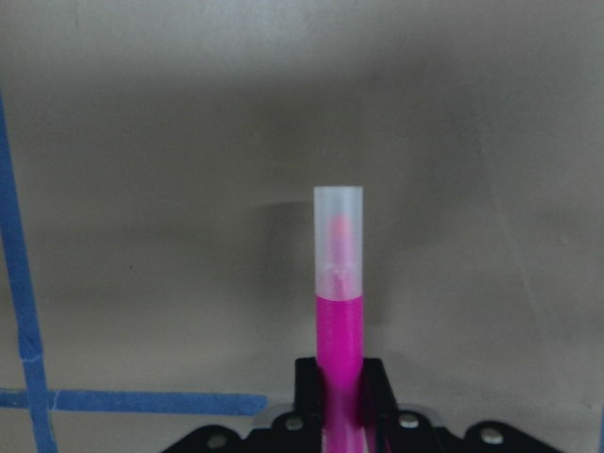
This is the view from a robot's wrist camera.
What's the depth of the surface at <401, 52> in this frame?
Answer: 156 mm
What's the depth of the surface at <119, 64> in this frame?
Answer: 166 mm
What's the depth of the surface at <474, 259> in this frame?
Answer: 166 mm
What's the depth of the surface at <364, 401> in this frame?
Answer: 140 mm
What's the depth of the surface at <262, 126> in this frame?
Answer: 165 mm
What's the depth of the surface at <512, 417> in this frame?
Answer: 176 mm
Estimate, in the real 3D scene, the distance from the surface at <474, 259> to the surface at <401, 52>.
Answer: 81 mm
